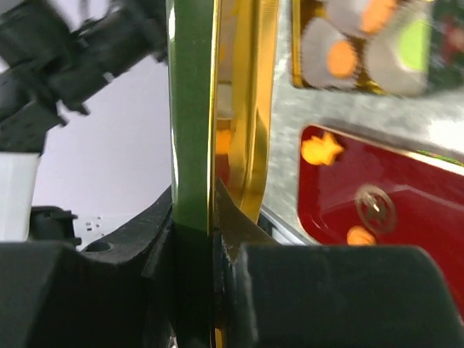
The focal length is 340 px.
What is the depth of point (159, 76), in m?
0.845
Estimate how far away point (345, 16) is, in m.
0.374
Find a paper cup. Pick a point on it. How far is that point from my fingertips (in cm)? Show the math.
Where the fingertips would meet: pixel (198, 183), depth: about 14.9 cm
Paper cup: pixel (329, 61), depth: about 40.7 cm
Ahead = object depth - fingertip depth = 40.7 - 14.9 = 25.8 cm
Right of the fingertips: about 15.1 cm
Down from the fingertips: about -11.6 cm
Total distance = sqrt(ahead^2 + right^2 + down^2) = sqrt(25.8^2 + 15.1^2 + (-11.6)^2) = 32.1 cm
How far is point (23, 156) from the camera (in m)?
0.359
